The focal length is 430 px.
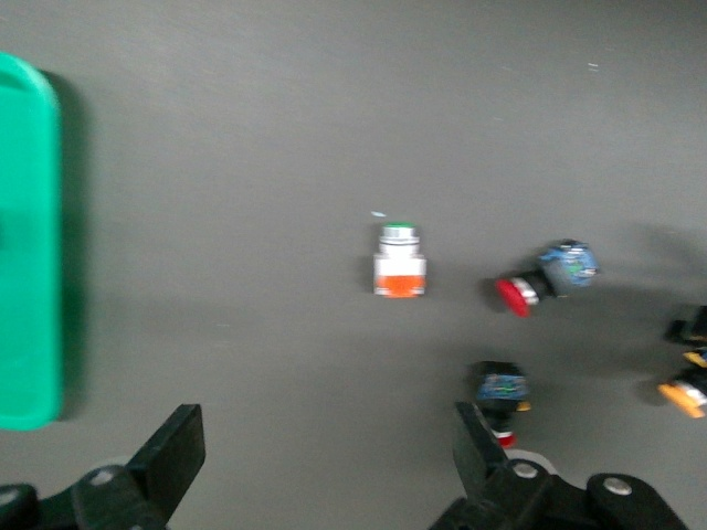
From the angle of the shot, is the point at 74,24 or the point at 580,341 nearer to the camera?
the point at 74,24

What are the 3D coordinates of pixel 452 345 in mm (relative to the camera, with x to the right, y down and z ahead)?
(92, 72, 412)

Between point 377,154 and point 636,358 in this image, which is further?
point 636,358

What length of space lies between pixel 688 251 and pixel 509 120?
20.7 cm

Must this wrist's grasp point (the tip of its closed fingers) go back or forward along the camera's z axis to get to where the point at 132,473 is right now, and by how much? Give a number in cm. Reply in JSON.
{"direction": "back", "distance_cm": 5.2}

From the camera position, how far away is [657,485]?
0.45 m

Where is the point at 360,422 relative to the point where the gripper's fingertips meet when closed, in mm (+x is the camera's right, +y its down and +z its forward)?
(14, 93, 270)

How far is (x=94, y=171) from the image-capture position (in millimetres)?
370

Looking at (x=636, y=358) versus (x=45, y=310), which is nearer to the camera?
(x=45, y=310)

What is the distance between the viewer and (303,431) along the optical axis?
1.433 ft

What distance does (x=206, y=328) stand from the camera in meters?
0.41

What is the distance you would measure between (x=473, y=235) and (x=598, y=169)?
120 mm

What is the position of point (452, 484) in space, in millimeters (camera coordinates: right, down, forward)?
(102, 228, 453)

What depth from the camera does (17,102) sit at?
0.35m

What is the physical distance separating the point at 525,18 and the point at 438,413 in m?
0.36

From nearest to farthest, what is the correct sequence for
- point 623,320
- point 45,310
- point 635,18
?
point 635,18
point 45,310
point 623,320

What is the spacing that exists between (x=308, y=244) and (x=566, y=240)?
23.3cm

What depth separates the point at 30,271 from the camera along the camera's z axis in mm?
392

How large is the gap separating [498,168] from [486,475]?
12.03 inches

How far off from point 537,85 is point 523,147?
0.164ft

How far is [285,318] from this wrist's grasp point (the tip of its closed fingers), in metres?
0.25

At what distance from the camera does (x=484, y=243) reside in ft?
1.27

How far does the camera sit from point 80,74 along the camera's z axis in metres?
0.35

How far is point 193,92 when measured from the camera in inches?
13.94

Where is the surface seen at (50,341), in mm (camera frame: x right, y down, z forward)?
(-274, 64, 378)

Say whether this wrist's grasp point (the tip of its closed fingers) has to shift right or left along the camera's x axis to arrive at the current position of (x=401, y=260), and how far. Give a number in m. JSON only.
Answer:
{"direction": "right", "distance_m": 0.048}

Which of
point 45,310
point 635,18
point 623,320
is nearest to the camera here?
point 635,18
